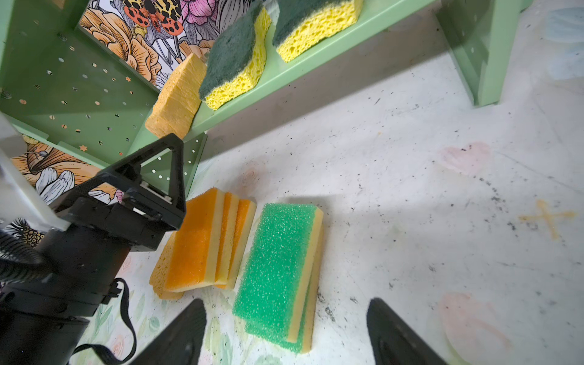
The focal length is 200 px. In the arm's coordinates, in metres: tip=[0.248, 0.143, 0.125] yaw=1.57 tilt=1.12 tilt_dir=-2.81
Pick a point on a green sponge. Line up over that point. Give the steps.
Green sponge: at (270, 298)
Where the gripper would land: (359, 316)
Gap right in the image ~ -0.066 m
Gap up in the image ~ 0.015 m
Image right, in the arm's axes = (cos(yaw), sin(yaw)) = (cos(1.57), sin(1.57)) = (0.001, 1.000)
Image up, in the arm's axes = (-sin(yaw), cos(yaw)) = (-1.000, 0.001)
Move = gap right * image right + gap up * image up = -0.066 * (0.001, 1.000) + 0.015 * (-1.000, 0.001) = (-0.015, -0.066) m
New position = tip + move = (0.248, 0.143) + (-0.015, -0.066) = (0.233, 0.077) m
Distance to move = sqrt((-0.015)**2 + (-0.066)**2) = 0.068 m
Lined up before the move (within 0.02 m)? 0.068 >= 0.02, so no
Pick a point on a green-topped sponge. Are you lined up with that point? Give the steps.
Green-topped sponge: at (311, 19)
Where the gripper would land: (359, 316)
Gap right in the image ~ 0.041 m (measured in the arm's xy plane; from this camera angle, the point appears left of the landing spot)
Gap up in the image ~ 0.168 m
Image right, in the arm's axes = (cos(yaw), sin(yaw)) = (cos(1.57), sin(1.57)) = (0.001, 1.000)
Image up, in the arm's axes = (-sin(yaw), cos(yaw)) = (-1.000, 0.001)
Move = gap right * image right + gap up * image up = 0.041 * (0.001, 1.000) + 0.168 * (-1.000, 0.001) = (-0.168, 0.041) m
New position = tip + move = (0.248, 0.143) + (-0.168, 0.041) = (0.080, 0.184) m
Distance to move = sqrt((-0.168)**2 + 0.041**2) = 0.173 m
Lined up (within 0.02 m)? 0.173 >= 0.02, so no
